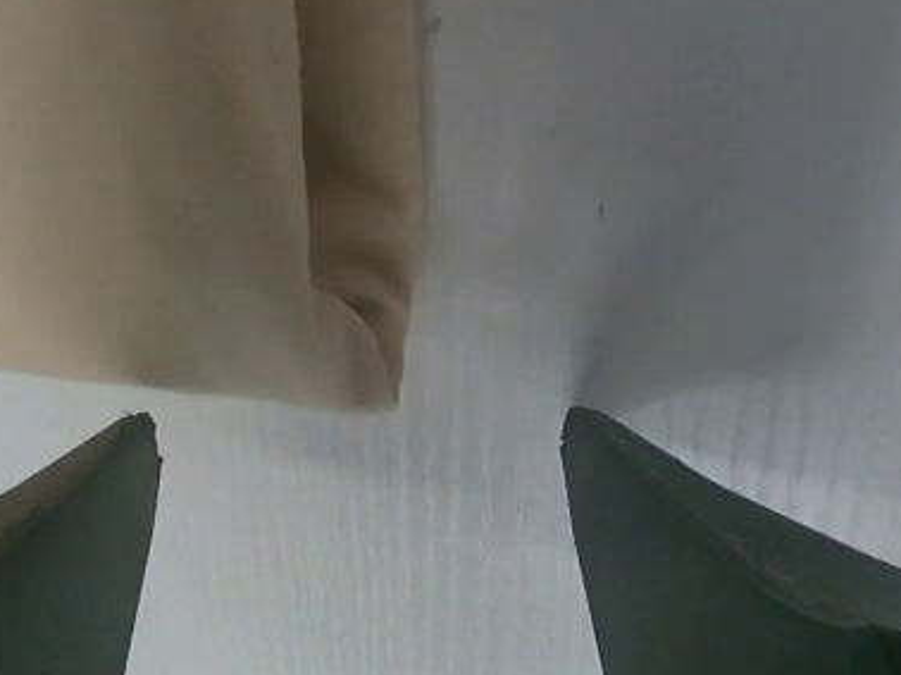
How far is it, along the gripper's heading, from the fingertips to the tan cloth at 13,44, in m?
0.05 m
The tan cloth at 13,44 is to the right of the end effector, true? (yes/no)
no
